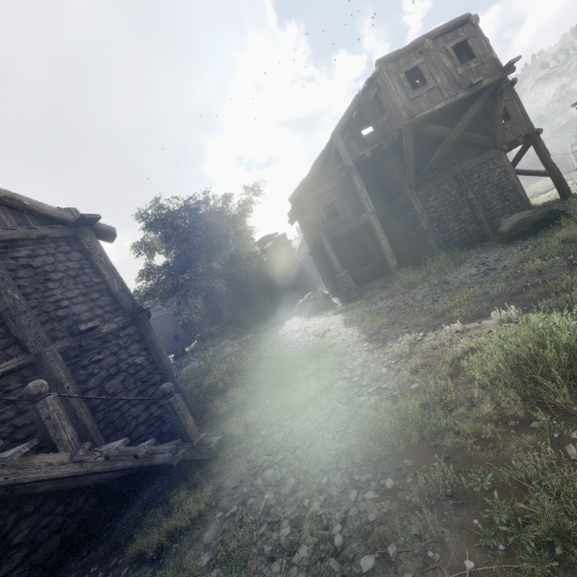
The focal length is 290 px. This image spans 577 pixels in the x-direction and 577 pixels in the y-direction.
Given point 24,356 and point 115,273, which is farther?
point 115,273

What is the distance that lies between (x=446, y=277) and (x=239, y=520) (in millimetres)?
10654

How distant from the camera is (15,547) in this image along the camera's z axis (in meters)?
4.86

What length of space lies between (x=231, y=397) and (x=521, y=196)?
16877 mm

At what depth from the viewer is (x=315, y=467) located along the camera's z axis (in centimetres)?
438

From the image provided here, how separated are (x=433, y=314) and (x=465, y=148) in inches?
449

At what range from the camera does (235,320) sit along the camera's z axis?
91.6 ft

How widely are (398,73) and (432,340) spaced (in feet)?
40.7

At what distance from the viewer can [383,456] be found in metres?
3.89

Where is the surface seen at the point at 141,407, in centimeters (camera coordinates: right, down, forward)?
(-387, 311, 757)

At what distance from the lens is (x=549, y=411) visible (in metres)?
3.38

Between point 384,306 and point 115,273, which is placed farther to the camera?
point 384,306

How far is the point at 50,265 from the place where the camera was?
7203 millimetres

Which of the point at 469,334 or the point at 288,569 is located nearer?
the point at 288,569

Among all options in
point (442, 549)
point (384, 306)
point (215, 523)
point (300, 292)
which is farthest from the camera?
point (300, 292)

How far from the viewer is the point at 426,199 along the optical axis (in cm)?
1482

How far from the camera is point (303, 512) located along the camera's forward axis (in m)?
3.67

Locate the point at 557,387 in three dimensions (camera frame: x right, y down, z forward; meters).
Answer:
(3.26, 1.19, 3.49)

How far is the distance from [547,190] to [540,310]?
31.5m

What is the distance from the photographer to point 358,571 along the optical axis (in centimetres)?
271

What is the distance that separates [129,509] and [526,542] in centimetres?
663

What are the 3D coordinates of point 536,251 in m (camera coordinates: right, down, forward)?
(7.74, -1.14, 8.99)

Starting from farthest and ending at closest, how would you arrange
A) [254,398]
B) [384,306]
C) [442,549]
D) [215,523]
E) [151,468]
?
[384,306], [254,398], [151,468], [215,523], [442,549]
